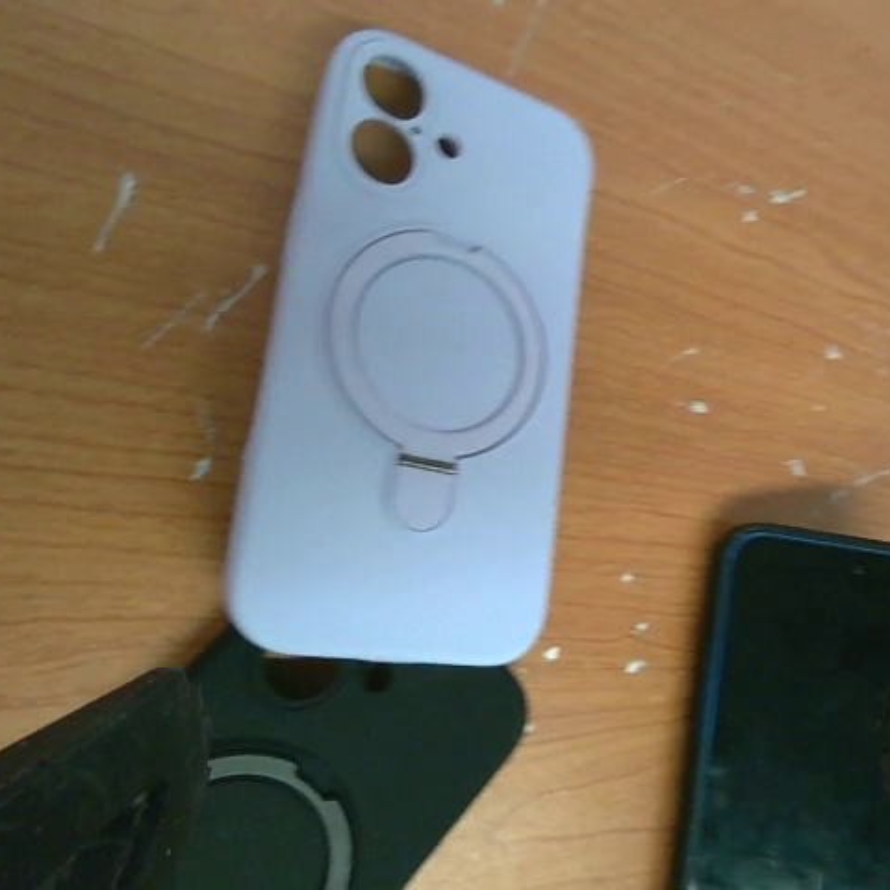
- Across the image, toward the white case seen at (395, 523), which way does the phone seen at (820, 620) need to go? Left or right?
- left
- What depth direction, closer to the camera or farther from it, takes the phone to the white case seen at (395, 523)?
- closer
